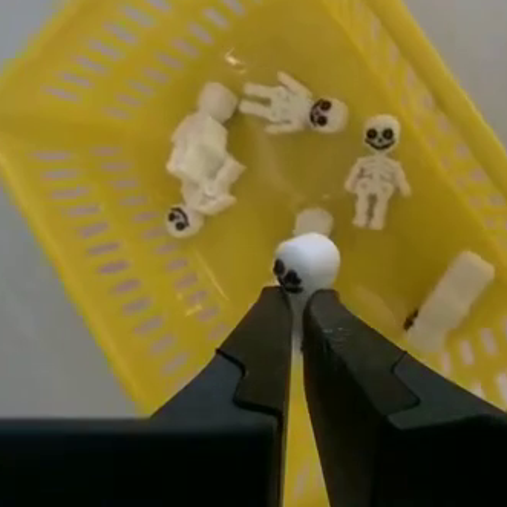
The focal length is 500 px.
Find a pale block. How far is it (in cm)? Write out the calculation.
Pixel: (448, 293)
Edges: (430, 291), (466, 317)
Size in the image = sqrt((466 - 430)**2 + (317 - 291)**2) = 44 px
Physical size ~ 1.3 cm
Distance = focal length * physical size / size in the image = 500 * 1.3 / 44 = 14.8 cm
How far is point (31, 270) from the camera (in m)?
0.22
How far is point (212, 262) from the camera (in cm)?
17.9
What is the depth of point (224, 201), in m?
0.17
